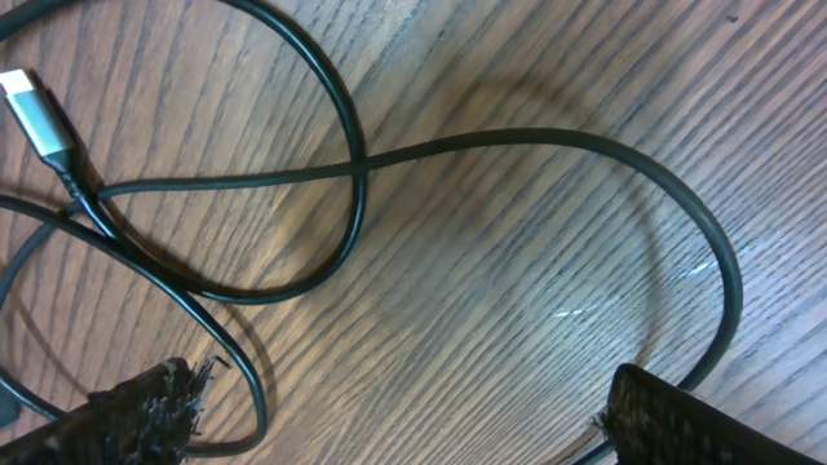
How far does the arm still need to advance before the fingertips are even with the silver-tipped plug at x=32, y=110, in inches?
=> Approx. 2.7 in.
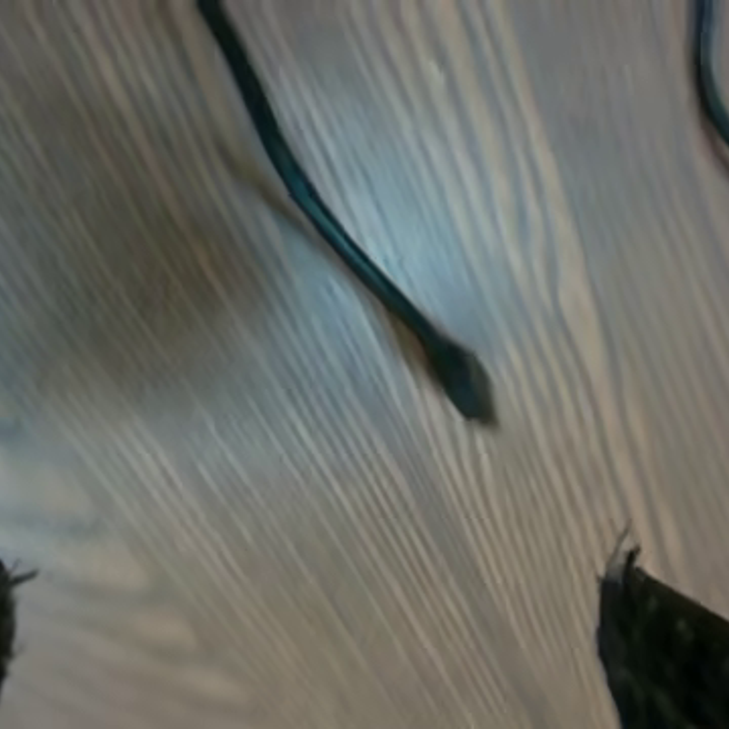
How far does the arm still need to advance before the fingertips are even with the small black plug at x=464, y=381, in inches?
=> Approx. 4.3 in.
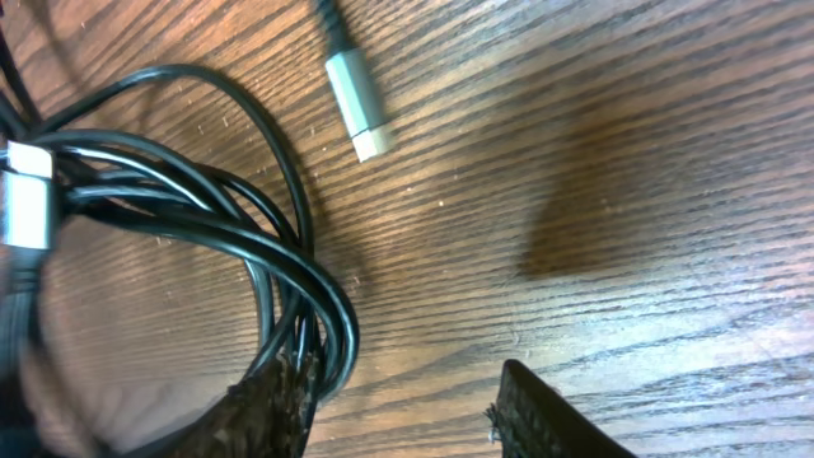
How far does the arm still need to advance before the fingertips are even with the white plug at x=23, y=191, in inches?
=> Approx. 1.3 in.
